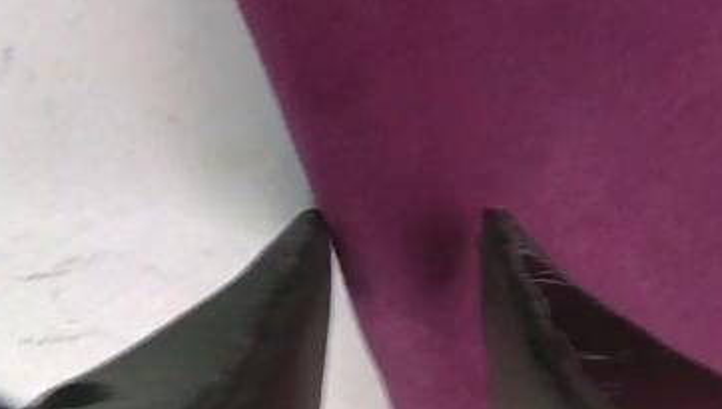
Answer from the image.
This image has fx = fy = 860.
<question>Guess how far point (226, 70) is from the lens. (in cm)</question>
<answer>Its depth is about 13 centimeters.</answer>
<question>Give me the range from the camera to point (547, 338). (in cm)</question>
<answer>It's about 9 centimeters away.</answer>
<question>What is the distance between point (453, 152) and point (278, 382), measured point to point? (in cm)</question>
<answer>About 7 centimeters apart.</answer>
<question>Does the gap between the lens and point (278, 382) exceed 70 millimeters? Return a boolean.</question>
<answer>True</answer>
